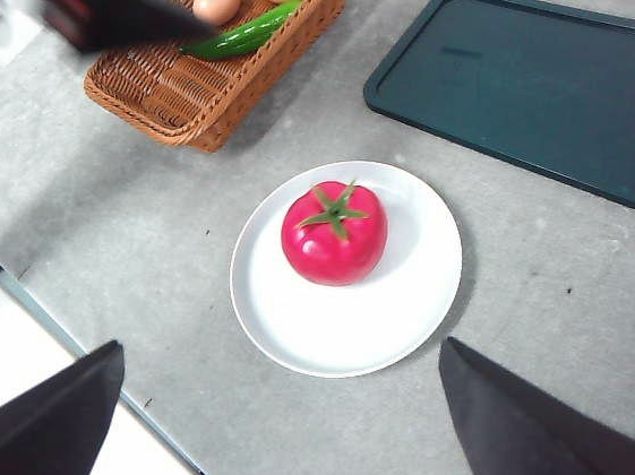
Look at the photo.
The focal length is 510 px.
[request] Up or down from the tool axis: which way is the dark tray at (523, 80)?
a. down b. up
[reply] b
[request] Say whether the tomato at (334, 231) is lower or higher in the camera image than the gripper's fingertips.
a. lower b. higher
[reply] b
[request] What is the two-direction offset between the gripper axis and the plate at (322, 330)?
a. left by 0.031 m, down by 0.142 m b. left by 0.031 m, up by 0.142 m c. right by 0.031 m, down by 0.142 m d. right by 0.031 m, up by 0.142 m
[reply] c
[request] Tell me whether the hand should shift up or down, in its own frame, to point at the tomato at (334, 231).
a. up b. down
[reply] b
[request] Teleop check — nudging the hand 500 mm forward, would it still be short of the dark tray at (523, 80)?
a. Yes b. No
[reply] b
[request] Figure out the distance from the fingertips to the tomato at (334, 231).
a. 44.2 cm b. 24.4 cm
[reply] b
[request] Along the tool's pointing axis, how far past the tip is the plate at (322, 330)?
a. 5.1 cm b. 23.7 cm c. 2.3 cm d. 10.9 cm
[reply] b
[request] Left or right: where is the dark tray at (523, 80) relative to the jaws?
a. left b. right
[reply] b
